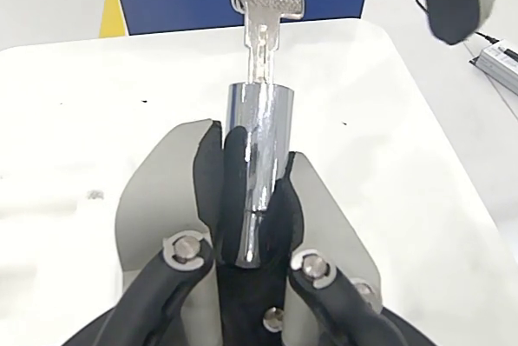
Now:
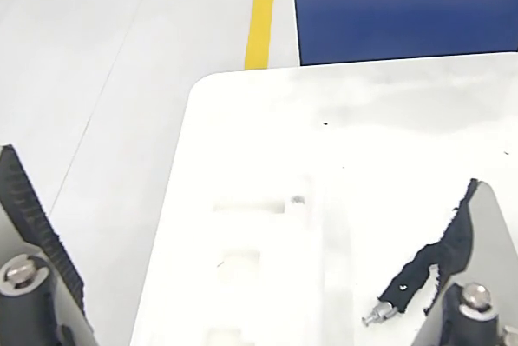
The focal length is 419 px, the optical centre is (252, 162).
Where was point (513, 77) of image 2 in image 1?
[351, 44]
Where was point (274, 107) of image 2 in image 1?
[84, 84]
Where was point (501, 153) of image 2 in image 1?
[339, 123]
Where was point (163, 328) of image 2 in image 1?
out of view
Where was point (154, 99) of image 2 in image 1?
out of view
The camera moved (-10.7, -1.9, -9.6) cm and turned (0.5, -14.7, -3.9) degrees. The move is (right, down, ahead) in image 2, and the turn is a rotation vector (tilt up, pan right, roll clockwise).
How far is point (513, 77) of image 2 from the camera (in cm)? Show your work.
Same point in image 1: (351, 44)
Lens distortion: too large to triangulate
Estimated depth ≈ 65.5 cm
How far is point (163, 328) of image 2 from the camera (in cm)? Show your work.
Same point in image 1: out of view, so can't triangulate
Estimated depth ≈ 44.9 cm
